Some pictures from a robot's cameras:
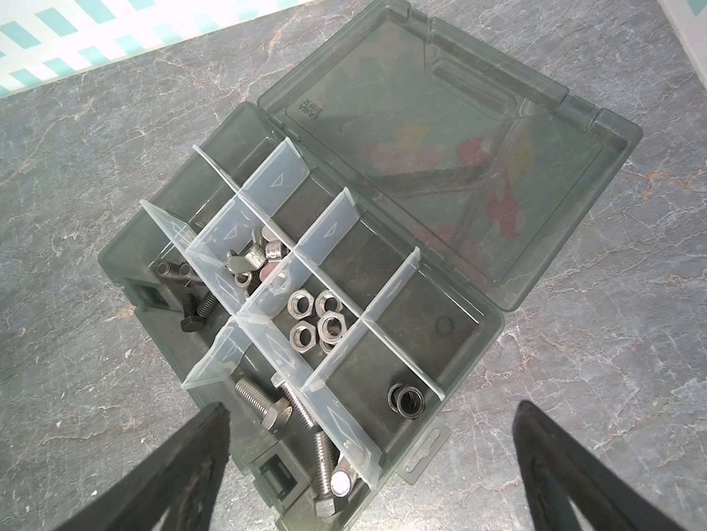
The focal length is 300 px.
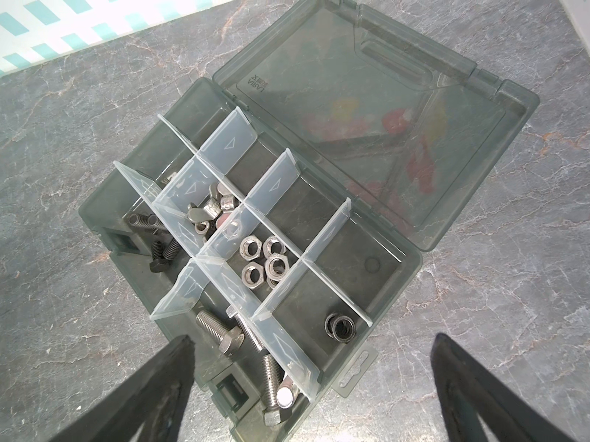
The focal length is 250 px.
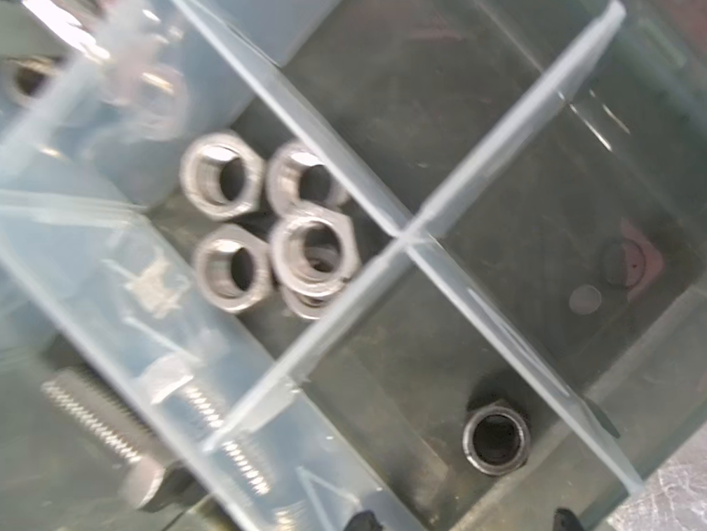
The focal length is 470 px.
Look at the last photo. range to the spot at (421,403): 154 millimeters.
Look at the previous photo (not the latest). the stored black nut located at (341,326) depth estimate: 221 millimeters.
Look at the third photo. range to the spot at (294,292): 156 millimeters.
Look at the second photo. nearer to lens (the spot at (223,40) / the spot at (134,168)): The spot at (134,168).
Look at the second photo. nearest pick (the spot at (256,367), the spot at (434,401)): The spot at (434,401).
